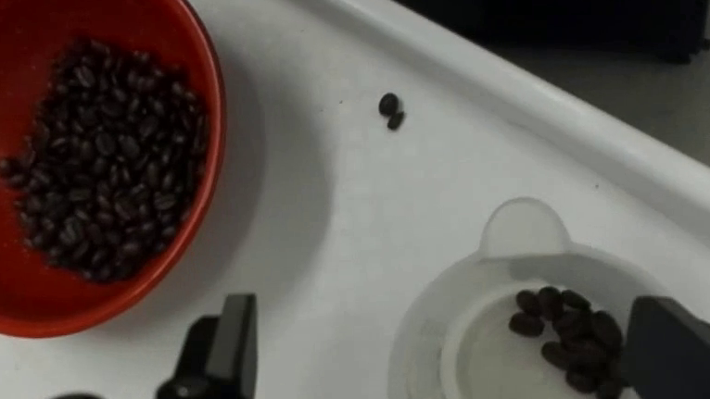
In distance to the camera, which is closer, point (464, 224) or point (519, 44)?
point (464, 224)

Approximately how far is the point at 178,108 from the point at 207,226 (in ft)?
0.179

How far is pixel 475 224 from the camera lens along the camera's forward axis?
0.278 meters

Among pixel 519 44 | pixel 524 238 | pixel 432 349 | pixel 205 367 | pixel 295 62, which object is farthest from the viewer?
pixel 519 44

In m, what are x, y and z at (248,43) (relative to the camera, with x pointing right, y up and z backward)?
(-0.049, 0.072, -0.317)

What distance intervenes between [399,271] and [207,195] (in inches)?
3.35

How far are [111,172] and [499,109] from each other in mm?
172

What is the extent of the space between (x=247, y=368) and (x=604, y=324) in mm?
160

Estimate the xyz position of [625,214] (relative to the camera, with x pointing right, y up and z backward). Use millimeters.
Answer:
(101, -6, -265)

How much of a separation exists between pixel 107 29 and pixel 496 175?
0.629ft

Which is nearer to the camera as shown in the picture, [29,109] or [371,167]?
[371,167]

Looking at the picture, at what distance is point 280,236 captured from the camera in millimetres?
296

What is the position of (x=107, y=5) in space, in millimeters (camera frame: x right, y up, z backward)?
(-113, 89, -309)

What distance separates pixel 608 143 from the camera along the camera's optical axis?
0.248 m

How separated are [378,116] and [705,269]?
0.453 feet

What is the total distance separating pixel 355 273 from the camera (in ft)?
0.939

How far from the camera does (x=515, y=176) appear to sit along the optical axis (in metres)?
0.277

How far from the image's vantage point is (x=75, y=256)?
0.301m

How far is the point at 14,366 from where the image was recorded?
1.046 feet

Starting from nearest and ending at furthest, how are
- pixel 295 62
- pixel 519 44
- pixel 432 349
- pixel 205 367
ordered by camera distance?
pixel 205 367 → pixel 432 349 → pixel 295 62 → pixel 519 44

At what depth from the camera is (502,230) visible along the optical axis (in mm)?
192

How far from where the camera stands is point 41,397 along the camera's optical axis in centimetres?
31.2
